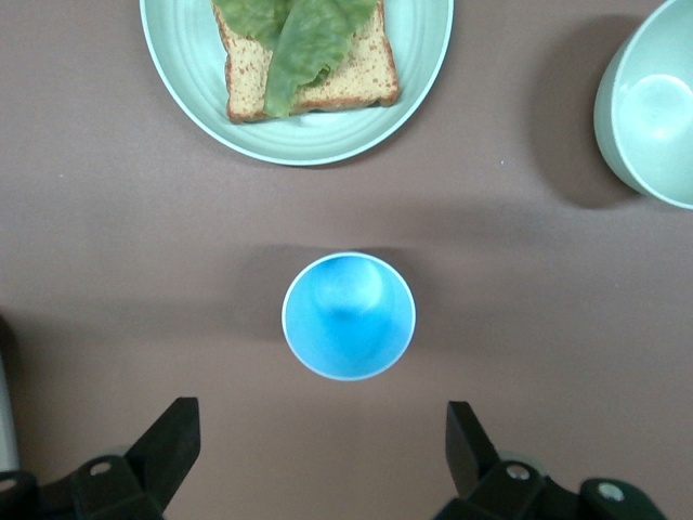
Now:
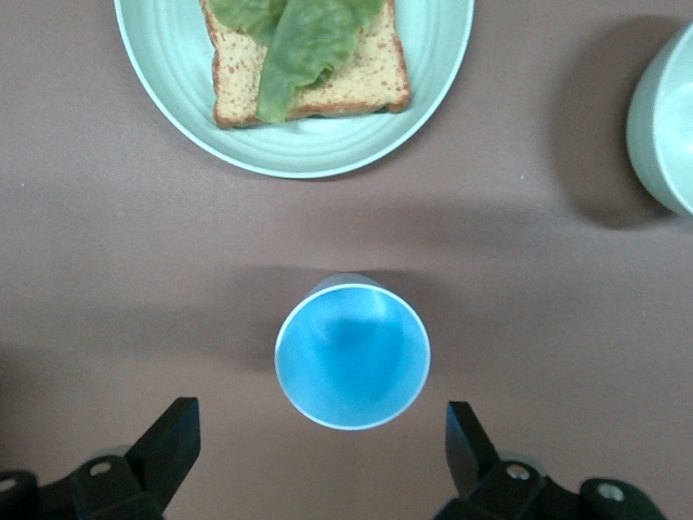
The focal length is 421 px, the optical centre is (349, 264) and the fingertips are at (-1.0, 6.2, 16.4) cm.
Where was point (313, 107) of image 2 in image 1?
[313, 103]
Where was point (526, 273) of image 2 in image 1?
[508, 249]
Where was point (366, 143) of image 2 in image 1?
[361, 133]
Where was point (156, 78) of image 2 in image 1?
[176, 79]
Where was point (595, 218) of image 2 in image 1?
[569, 198]
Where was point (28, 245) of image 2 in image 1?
[66, 229]
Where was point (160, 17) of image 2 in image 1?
[180, 27]
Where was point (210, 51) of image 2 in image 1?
[223, 55]
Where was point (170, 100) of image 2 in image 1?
[188, 98]
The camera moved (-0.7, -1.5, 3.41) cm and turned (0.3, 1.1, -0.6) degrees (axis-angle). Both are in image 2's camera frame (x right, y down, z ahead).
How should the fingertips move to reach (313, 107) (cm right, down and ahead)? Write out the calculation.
Same point in image 1: (313, 103)
Lens distortion: small
Without the rotation = (313, 103) rotated by (-0.3, -1.1, 0.6) degrees = (307, 105)
Disparity in x = 307 - 313 = -6 px, too small to triangulate
Estimated depth ~ 24.4 cm
Right of the camera = (x - centre x) * depth / focal length = (313 - 349) * 24.4 / 421 = -2.1 cm
Down from the camera = (y - centre y) * depth / focal length = (107 - 264) * 24.4 / 421 = -9.1 cm
Offset = (right, down, depth) - fingertips = (-2.1, -9.1, 24.4) - (-1.0, 6.2, 16.4) = (-1.1, -15.3, 8.0) cm
If I closed now, would that point be between the fingertips? no
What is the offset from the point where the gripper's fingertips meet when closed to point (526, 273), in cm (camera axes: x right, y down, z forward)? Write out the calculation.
Same point in image 1: (508, 249)
Lens distortion: small
Without the rotation = (508, 249) rotated by (-0.3, -1.1, 0.6) degrees = (499, 253)
Disparity in x = 499 - 526 = -27 px
Pixels from centre = 499 - 349 = 150 px
Depth = (focal length * move right - pixels from centre * move ahead) / disparity = (421 * (-0.7) - 150 * 3.41) / (-27) = (-294.7 - 511.5) / (-27) = -806.2 / (-27) = 29.9 cm
Right of the camera = (x - centre x) * depth / focal length = (526 - 349) * 29.9 / 421 = 12.6 cm
Down from the camera = (y - centre y) * depth / focal length = (273 - 264) * 29.9 / 421 = 0.6 cm
Offset = (right, down, depth) - fingertips = (12.6, 0.6, 29.9) - (-1.0, 6.2, 16.4) = (13.6, -5.6, 13.5) cm
If I closed now, would that point be between the fingertips? no
